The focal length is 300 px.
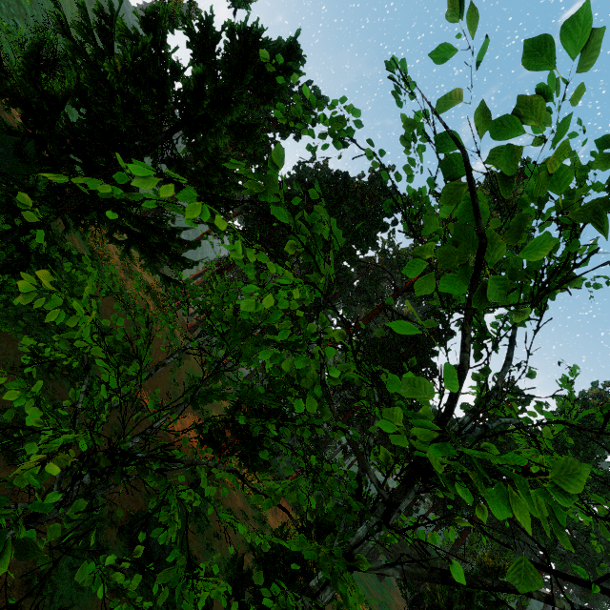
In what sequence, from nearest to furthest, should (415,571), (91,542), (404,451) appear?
(91,542), (415,571), (404,451)

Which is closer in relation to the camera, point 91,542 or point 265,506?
point 91,542

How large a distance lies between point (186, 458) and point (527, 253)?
467 centimetres

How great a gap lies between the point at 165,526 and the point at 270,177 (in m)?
12.5

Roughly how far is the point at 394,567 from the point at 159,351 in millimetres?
22311

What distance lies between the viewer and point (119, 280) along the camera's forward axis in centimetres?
2062

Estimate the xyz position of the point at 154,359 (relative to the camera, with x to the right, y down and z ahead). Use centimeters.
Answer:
(-1112, 406, 2259)

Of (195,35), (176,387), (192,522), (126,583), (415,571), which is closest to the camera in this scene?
(126,583)

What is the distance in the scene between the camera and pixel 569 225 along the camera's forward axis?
514 cm

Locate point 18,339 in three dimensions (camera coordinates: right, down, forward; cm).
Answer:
(-1060, 129, 1129)

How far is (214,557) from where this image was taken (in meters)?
5.00

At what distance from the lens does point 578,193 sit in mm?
5988

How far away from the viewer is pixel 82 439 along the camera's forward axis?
7.55 feet

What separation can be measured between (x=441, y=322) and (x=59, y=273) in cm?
4065

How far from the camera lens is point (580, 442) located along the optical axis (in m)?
45.5

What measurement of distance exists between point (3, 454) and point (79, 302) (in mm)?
9056

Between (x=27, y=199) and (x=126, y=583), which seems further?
(x=126, y=583)

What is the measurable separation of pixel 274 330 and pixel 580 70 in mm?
4246

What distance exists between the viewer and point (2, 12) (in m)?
26.7

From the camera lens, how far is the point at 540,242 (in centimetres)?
268

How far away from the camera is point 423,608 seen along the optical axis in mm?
23000

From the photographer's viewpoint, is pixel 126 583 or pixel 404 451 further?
pixel 404 451

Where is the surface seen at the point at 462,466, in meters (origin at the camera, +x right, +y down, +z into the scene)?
(1.88, 1.93, 3.64)
